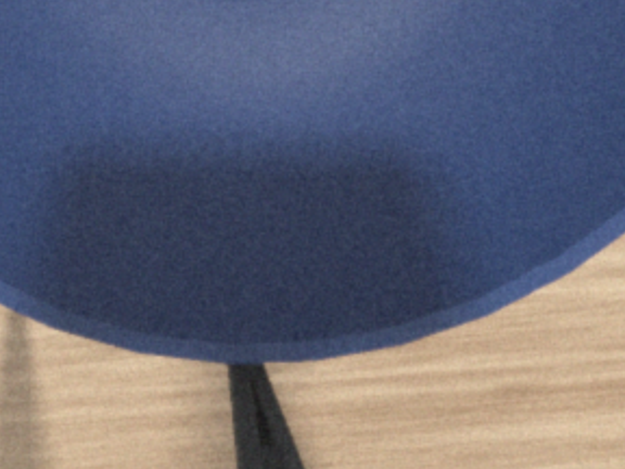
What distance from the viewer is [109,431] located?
175 millimetres

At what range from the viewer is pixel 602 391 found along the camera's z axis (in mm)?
190

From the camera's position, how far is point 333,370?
17.8 centimetres

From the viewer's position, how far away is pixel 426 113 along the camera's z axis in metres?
0.140
